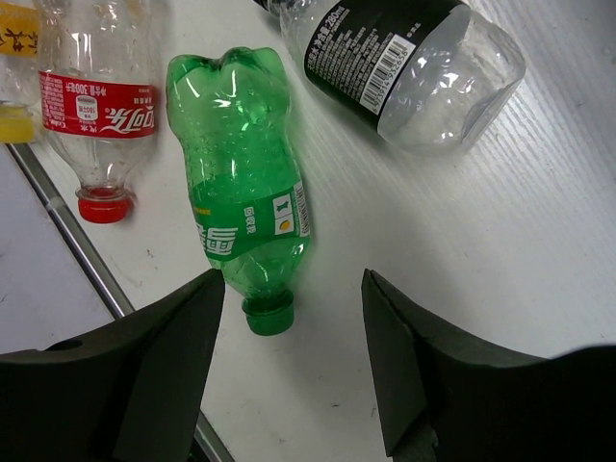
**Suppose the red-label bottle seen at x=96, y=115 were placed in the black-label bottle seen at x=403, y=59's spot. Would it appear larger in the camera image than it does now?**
yes

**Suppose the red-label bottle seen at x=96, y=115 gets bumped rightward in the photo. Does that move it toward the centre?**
yes

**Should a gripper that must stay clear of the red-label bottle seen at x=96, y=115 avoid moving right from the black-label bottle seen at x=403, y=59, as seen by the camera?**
no

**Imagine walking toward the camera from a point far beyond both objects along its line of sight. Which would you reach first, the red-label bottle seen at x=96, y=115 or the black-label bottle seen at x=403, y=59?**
the red-label bottle

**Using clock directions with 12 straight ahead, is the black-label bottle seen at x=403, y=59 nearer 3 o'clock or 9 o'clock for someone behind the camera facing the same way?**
3 o'clock

